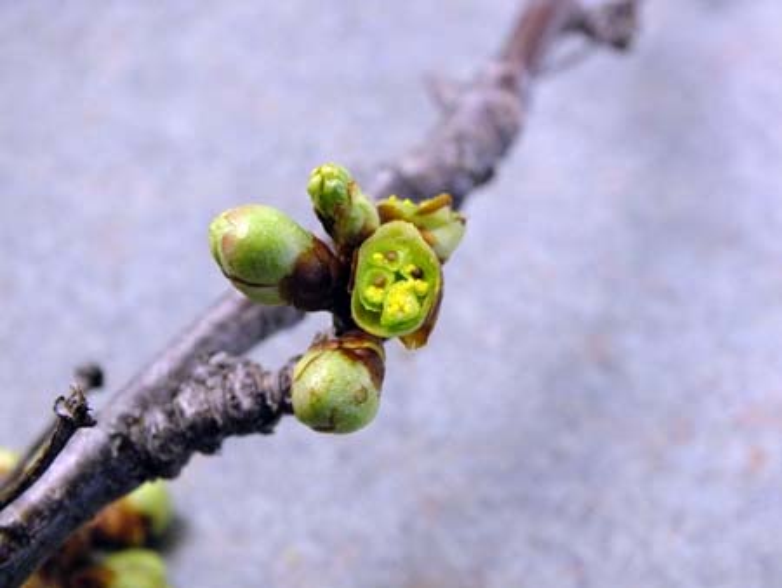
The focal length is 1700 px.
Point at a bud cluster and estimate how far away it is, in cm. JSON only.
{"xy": [344, 286], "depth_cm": 10.8}
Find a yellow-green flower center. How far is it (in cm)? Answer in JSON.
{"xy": [393, 287], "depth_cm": 10.3}
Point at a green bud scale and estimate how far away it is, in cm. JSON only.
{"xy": [273, 258], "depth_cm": 10.2}
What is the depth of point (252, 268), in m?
0.102
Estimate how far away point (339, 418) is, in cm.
10.2
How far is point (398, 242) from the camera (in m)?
0.105
